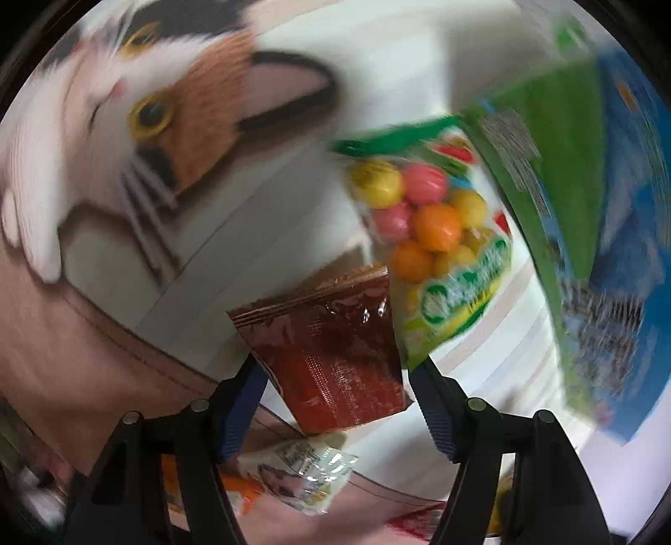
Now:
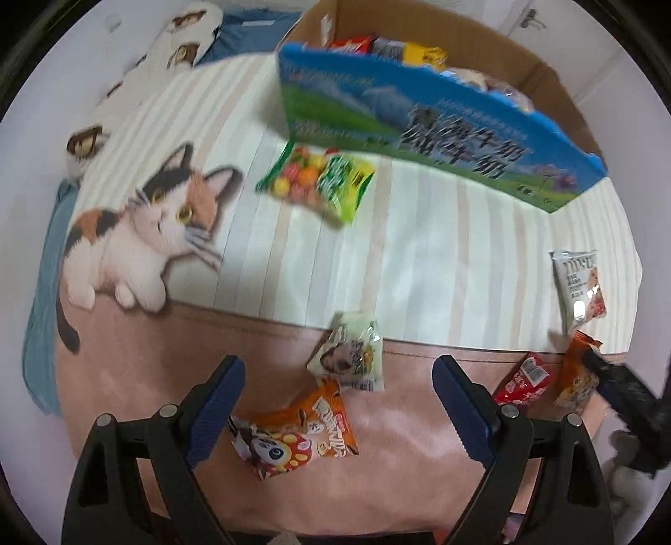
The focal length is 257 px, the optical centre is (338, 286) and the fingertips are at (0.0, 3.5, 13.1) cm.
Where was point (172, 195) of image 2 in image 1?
[159, 54]
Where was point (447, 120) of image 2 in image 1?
[626, 336]
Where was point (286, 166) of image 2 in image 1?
[421, 158]
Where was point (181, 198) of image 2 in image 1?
[170, 74]
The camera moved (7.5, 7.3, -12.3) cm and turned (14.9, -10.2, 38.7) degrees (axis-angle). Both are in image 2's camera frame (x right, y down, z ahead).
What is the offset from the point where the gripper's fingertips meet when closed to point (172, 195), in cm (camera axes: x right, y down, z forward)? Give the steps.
In image 1: (159, 54)
Lens distortion: too large to triangulate
Depth ≈ 20.1 cm
Right of the camera ≈ -16.3 cm
Down from the camera ≈ -8.9 cm
Offset = (right, down, depth) - fingertips = (-16.3, -8.9, 20.1) - (0.0, 3.5, 13.1) = (-16.3, -12.4, 7.0) cm
Between the fingers? no
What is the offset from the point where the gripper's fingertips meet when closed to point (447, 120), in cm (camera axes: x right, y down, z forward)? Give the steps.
In image 1: (626, 336)
Lens distortion: too large to triangulate
Depth ≈ 16.6 cm
Right of the camera ≈ 9.0 cm
Down from the camera ≈ -13.7 cm
Offset = (right, down, depth) - fingertips = (9.0, -13.7, 16.6) - (0.0, 3.5, 13.1) = (9.0, -17.2, 3.5) cm
Between the fingers? no
